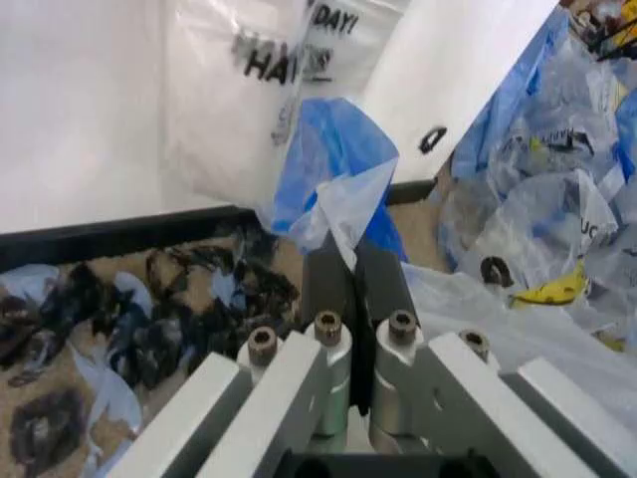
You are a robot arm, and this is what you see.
**Checking: how far is the point at 451,125 from my camera right now, in inches? Round it. Digits only.**
25

**Measure the point at 105,424 to the point at 319,371, straight line. [inches] Round it. Digits only.**
15

**How much farther off is the point at 63,148 than the point at 319,371, in inches? Round it. Digits only.**
9

**Find the distance between the point at 593,28 and the camera. [inches] Round it. Digits only.**
141

